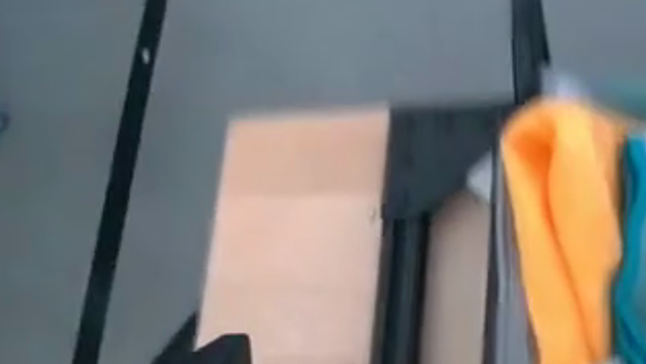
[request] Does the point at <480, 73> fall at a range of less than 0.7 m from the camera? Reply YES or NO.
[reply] NO
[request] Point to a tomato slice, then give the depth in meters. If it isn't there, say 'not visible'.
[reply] not visible
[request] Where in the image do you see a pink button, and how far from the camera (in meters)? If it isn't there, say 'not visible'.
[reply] not visible
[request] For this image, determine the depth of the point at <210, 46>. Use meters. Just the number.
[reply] 1.63
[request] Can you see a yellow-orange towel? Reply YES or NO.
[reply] YES
